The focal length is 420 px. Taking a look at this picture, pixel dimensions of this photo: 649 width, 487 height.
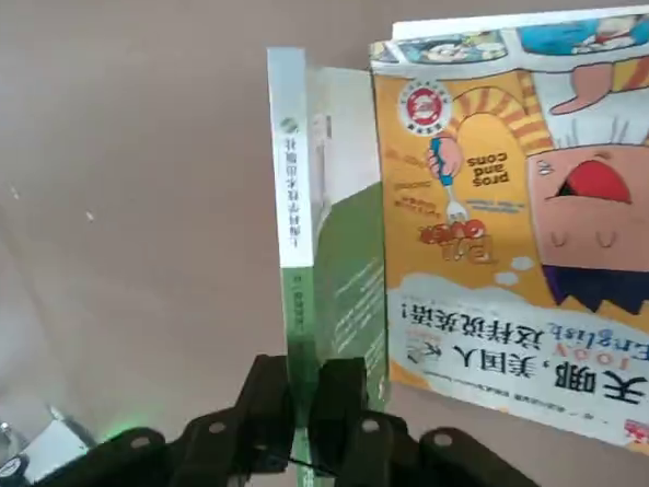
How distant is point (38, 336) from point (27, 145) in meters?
0.437

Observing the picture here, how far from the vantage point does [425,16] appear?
0.761 ft

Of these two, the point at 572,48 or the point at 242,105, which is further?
the point at 242,105

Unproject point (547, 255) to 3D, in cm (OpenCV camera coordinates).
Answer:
(12.0, 0.6, 22.3)

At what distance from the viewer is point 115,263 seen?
531 mm

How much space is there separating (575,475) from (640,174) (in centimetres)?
22.4

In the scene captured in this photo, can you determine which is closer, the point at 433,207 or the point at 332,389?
the point at 332,389

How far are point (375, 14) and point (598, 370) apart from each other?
241mm

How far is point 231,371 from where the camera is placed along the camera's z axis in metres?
0.493

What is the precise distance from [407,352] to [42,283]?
2.092ft

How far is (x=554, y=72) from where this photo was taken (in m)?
0.189

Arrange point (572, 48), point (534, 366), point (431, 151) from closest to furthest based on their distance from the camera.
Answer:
1. point (572, 48)
2. point (431, 151)
3. point (534, 366)

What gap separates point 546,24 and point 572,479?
299mm

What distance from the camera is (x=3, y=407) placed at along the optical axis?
1.206 m

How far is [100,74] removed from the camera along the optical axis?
1.307 feet

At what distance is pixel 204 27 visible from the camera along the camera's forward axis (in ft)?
1.028

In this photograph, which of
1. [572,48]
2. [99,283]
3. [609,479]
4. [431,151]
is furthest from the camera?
[99,283]

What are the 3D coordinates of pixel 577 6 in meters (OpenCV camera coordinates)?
(0.119, -0.112, 0.196)

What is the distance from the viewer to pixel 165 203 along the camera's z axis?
426 millimetres

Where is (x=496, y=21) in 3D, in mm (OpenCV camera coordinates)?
(83, -107, 201)

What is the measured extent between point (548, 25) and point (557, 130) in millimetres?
46

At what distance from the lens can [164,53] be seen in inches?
13.55

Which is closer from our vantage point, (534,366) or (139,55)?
(534,366)
